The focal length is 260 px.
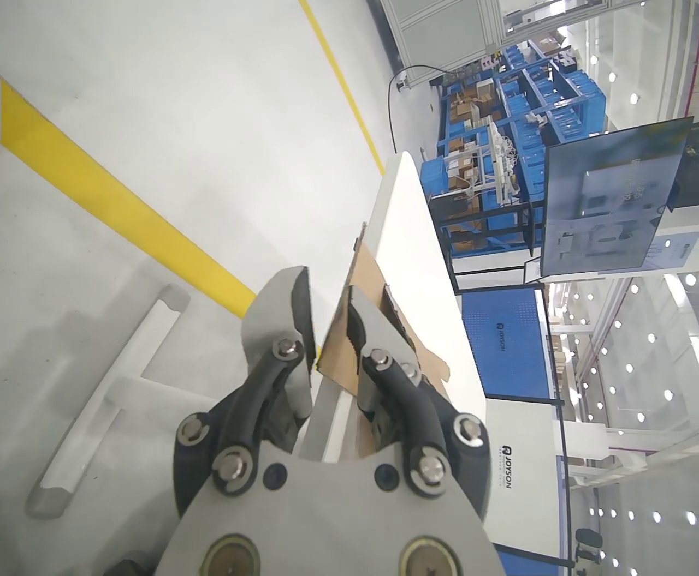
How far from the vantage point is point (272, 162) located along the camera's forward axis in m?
0.968

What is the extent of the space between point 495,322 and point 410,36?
3281 millimetres

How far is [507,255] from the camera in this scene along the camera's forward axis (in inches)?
123.84

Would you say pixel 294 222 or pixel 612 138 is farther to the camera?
pixel 612 138

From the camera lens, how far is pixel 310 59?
122.2 centimetres

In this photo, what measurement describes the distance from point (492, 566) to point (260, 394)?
63 mm

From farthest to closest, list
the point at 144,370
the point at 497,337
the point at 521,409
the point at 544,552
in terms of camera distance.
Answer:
1. the point at 497,337
2. the point at 521,409
3. the point at 544,552
4. the point at 144,370

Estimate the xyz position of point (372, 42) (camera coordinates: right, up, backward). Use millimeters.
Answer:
(310, 2019, -1992)

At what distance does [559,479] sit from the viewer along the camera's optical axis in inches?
90.72

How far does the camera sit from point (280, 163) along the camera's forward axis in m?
1.008

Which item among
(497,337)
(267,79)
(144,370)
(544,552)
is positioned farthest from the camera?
(497,337)

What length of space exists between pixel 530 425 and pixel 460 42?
372.6cm

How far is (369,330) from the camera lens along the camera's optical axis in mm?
104

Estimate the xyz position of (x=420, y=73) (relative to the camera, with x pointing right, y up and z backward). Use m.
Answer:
(0.822, 2.101, -2.391)

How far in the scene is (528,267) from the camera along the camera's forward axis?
271.0 centimetres

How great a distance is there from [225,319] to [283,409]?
2.435 feet

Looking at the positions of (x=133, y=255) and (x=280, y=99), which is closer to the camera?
(x=133, y=255)

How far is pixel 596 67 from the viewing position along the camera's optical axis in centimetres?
368.7

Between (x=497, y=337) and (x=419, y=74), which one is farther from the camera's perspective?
(x=497, y=337)

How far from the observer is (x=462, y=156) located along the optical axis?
3.023m

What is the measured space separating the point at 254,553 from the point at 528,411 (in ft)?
11.867

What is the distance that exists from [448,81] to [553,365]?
4.979 meters

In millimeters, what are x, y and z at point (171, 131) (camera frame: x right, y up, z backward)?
(-427, 424, -659)
